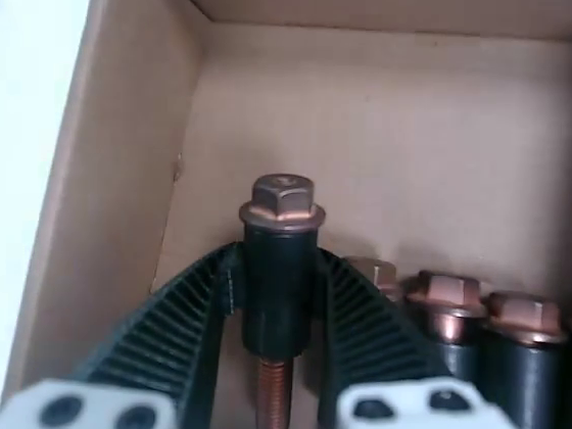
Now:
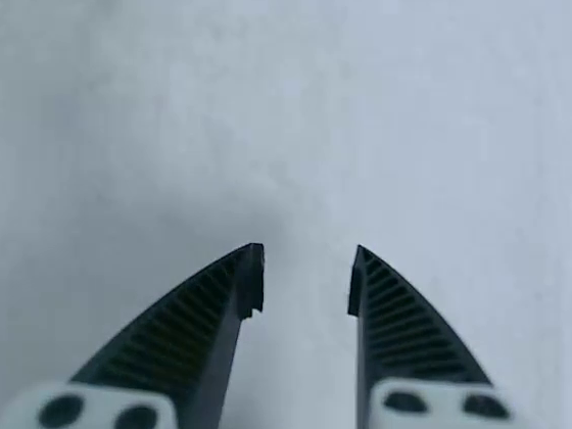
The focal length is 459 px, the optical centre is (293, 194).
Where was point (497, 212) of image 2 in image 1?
out of view
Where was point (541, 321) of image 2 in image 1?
out of view
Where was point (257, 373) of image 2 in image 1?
out of view
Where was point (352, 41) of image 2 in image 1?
out of view
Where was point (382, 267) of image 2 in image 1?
on the gripper
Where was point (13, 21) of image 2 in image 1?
out of view
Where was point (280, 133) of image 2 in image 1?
out of view
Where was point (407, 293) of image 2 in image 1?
on the gripper
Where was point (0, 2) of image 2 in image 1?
out of view
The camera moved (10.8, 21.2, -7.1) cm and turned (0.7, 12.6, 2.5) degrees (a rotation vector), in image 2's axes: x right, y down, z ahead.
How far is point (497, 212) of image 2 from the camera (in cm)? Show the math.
In image 1: out of view, so can't triangulate
Depth: about 17.2 cm
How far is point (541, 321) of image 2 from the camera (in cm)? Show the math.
In image 1: out of view, so can't triangulate
Depth: about 16.5 cm
